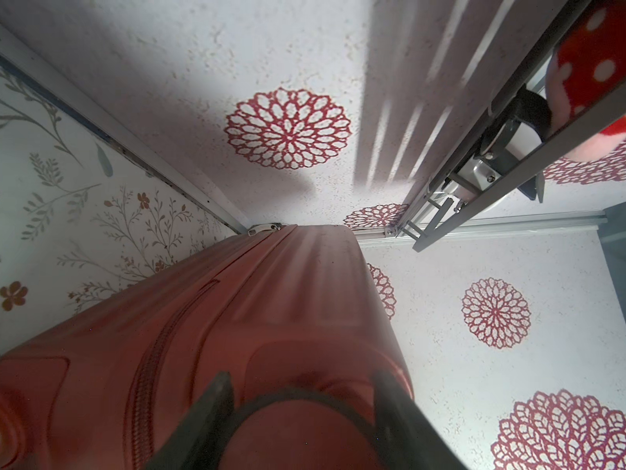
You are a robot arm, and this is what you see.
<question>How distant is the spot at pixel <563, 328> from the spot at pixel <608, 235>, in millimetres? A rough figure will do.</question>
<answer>255mm</answer>
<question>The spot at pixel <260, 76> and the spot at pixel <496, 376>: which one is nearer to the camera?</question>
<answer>the spot at pixel <260, 76></answer>
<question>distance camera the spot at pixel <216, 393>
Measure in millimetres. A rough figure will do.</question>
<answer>83mm</answer>
